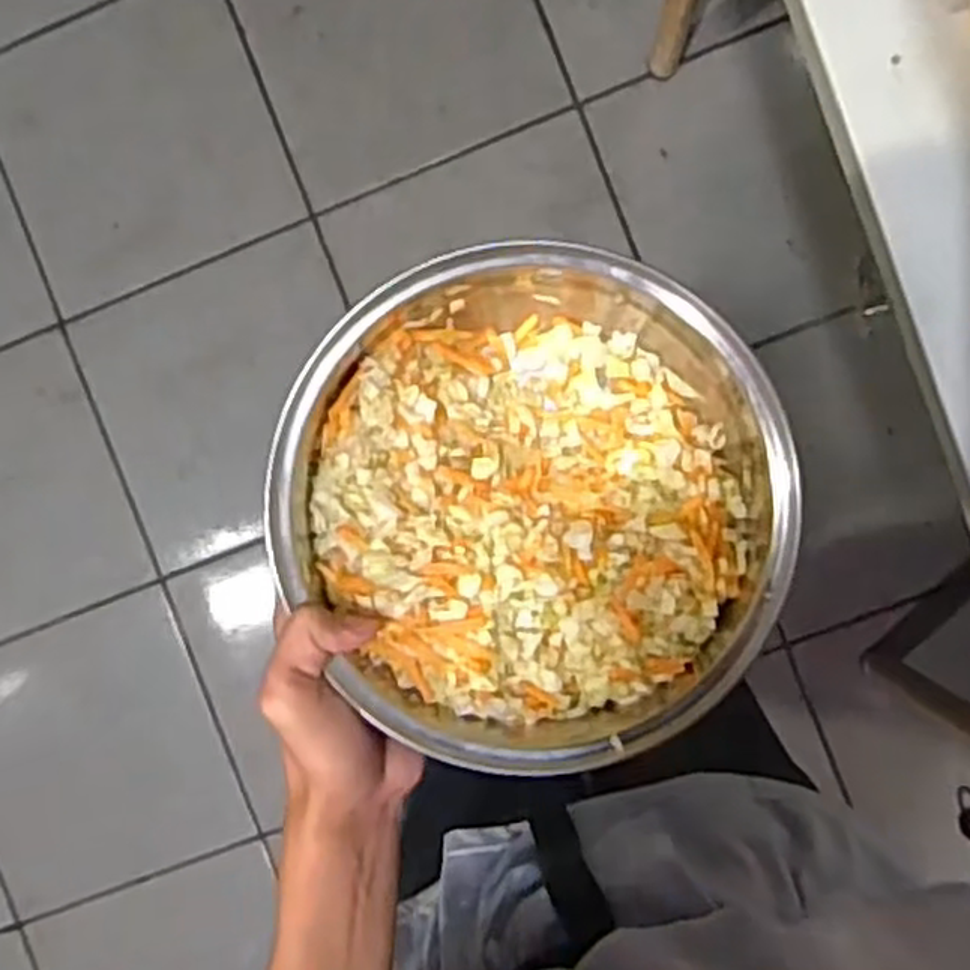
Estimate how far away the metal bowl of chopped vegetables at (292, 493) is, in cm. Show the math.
Opposite edges: (263, 506), (801, 506)
Physical span ≈ 23.6 cm
Span in pixels = 801 - 263 = 538 px
Focal length ≈ 1030 px
Distance = focal length · physical span / span in pixels = 1030 · 23.6 / 538 = 45.2 cm
